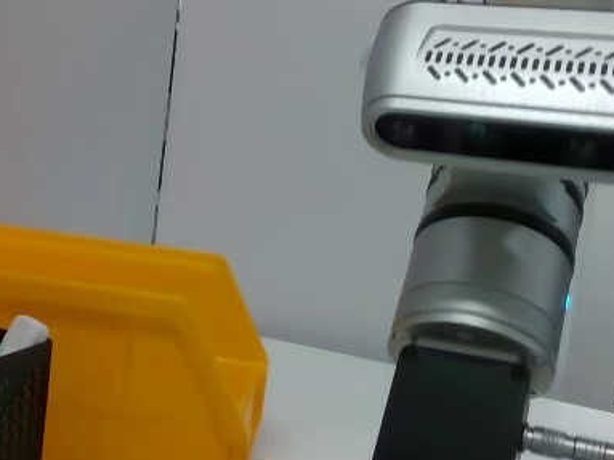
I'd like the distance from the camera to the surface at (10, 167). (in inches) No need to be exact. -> 29 inches.
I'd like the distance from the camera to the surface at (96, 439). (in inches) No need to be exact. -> 18 inches.
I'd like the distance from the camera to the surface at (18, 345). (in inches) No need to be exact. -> 15 inches.
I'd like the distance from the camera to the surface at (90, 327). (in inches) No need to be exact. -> 18 inches.
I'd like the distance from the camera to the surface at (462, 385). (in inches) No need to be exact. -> 12 inches.
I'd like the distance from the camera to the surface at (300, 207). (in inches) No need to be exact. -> 36 inches.
